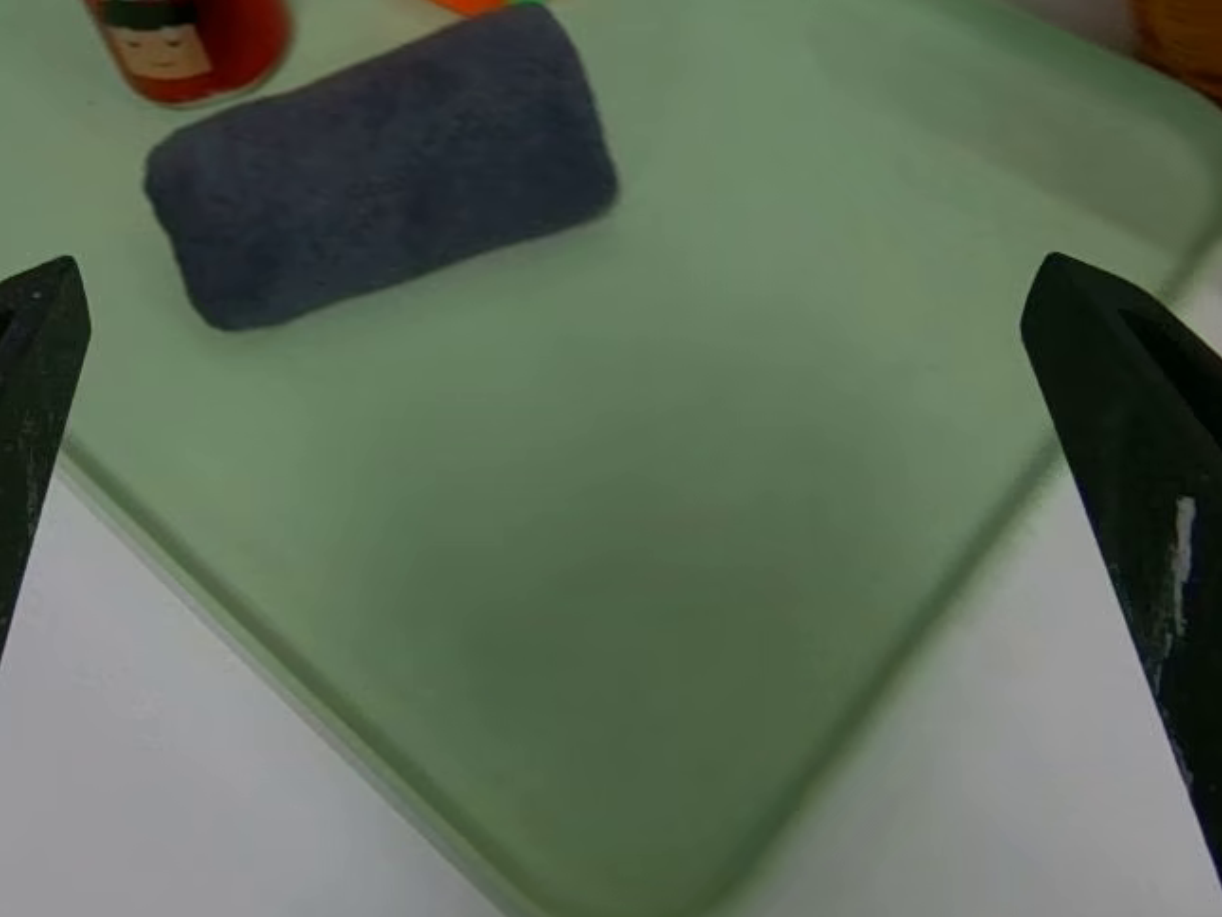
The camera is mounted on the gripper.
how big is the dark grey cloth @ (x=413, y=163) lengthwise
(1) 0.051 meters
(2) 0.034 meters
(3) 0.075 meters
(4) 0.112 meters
(4) 0.112 meters
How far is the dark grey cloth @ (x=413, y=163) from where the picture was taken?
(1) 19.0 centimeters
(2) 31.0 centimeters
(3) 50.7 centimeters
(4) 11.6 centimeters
(2) 31.0 centimeters
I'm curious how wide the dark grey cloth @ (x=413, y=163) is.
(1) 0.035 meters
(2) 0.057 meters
(2) 0.057 meters
